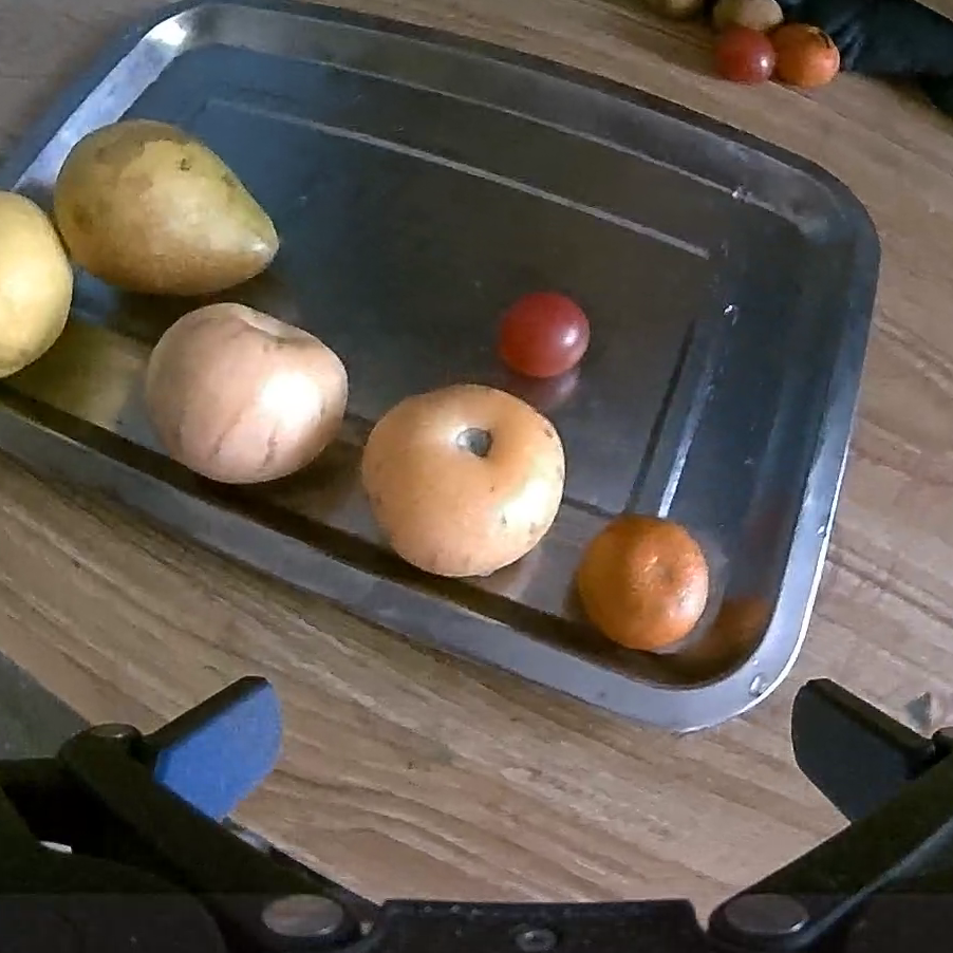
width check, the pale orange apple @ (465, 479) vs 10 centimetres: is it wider no
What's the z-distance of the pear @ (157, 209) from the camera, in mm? Close to 193 millimetres.
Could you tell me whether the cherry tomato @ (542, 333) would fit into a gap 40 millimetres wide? yes
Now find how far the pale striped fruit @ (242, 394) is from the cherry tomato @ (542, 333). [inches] roughly 3.3 inches
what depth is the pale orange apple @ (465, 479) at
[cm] The camera is 17.9 centimetres from the pale orange apple @ (465, 479).
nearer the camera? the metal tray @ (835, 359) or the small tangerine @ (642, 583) Should be the small tangerine.
